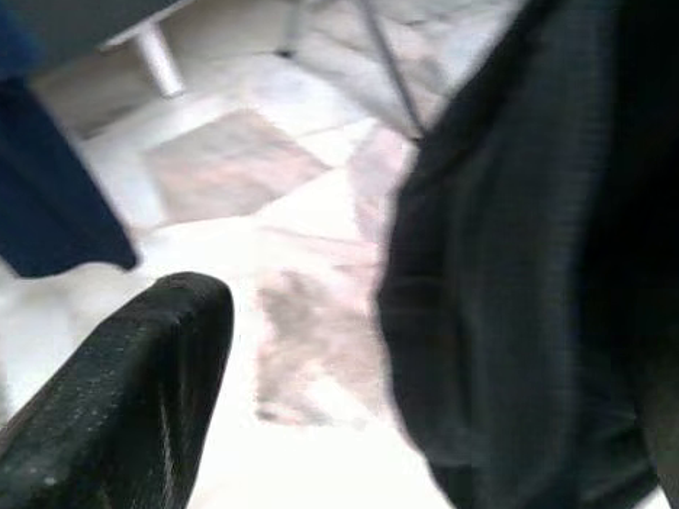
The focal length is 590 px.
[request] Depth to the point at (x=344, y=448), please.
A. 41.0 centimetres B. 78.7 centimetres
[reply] B. 78.7 centimetres
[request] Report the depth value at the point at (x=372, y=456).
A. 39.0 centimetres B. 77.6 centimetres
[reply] B. 77.6 centimetres
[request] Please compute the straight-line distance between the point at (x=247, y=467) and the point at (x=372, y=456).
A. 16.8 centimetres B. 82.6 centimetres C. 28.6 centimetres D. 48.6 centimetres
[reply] A. 16.8 centimetres
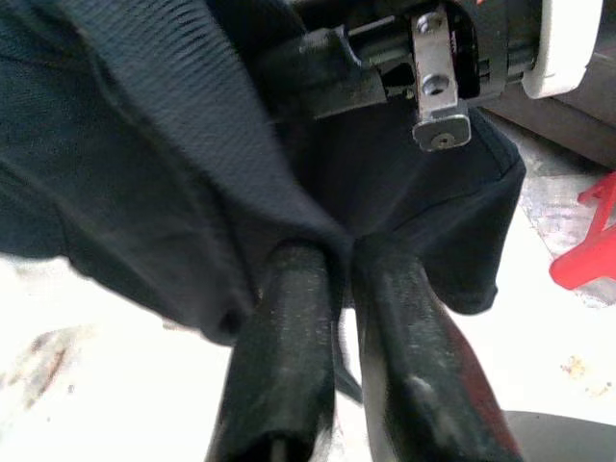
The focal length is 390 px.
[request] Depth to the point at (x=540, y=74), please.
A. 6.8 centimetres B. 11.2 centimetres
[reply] B. 11.2 centimetres
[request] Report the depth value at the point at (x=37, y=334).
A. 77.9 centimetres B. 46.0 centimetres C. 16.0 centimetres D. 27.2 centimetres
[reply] A. 77.9 centimetres
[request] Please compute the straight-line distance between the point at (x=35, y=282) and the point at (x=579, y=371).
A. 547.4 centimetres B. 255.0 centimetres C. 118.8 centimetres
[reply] C. 118.8 centimetres
